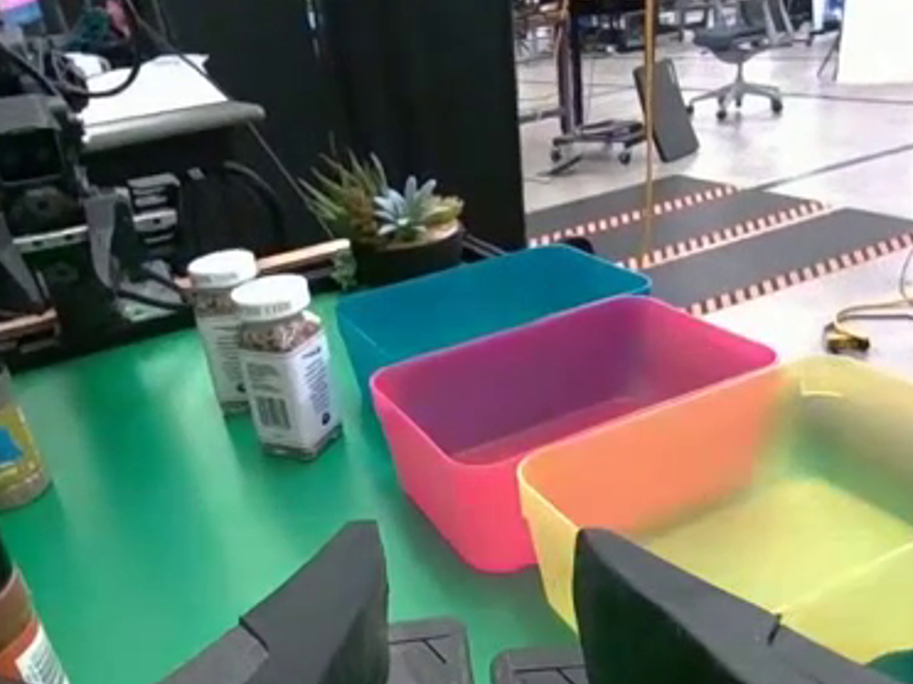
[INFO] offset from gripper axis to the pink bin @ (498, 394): Right by 0.04 m; down by 0.10 m
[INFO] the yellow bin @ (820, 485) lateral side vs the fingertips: Right
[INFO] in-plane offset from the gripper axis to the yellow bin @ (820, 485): Right by 0.20 m; down by 0.12 m
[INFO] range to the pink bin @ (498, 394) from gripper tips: 0.38 m
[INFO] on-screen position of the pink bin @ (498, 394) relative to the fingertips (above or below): Above
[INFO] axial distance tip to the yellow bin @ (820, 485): 0.27 m
